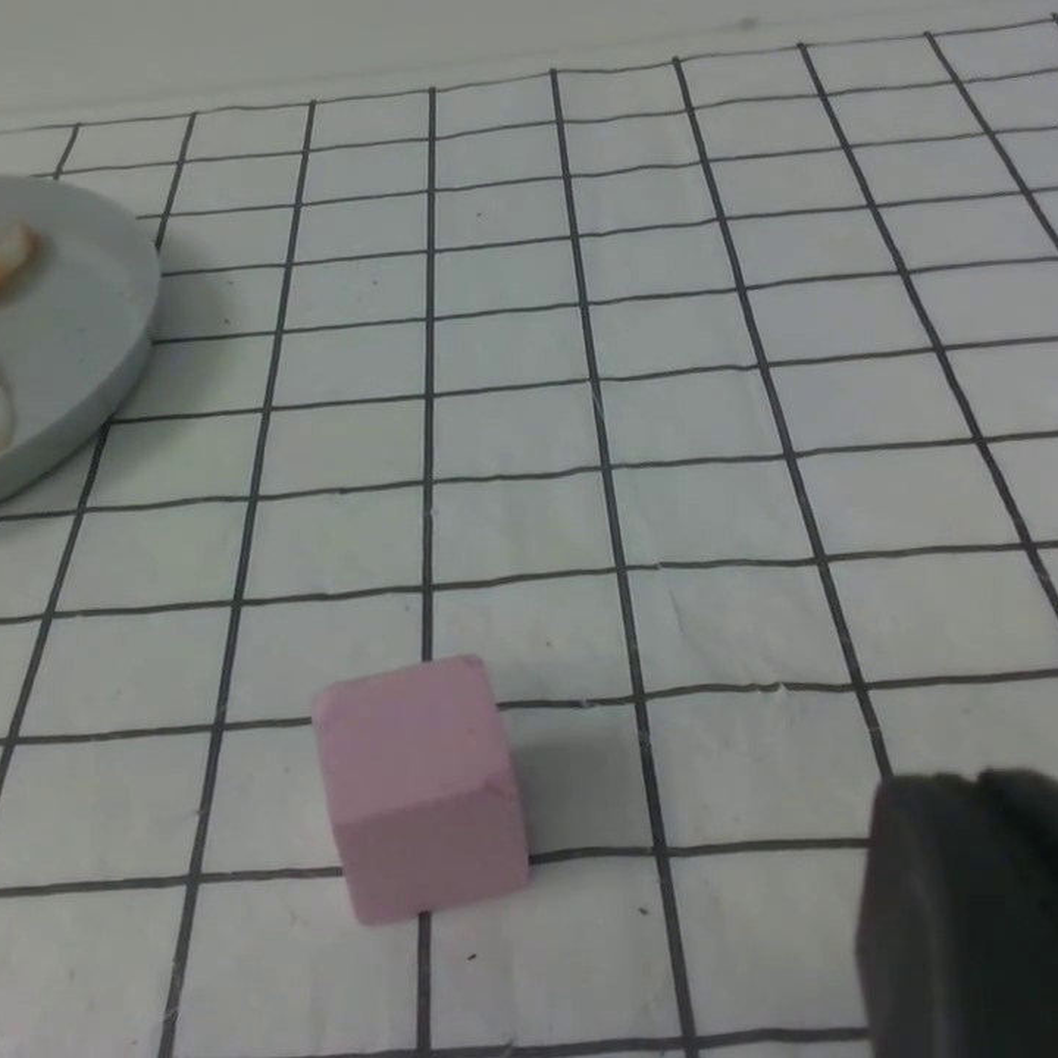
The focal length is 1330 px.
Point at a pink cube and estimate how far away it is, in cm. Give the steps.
Location: (422, 785)
Opposite edges: (393, 670), (448, 907)
Span in the image = sqrt((448 - 393)^2 + (907 - 670)^2) = 243 px
True span: about 4.7 cm
Distance = focal length * true span / span in the image = 1330 * 4.7 / 243 = 25.7 cm
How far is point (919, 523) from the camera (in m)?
0.325
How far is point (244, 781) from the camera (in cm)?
29.1
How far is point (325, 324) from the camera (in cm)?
41.9
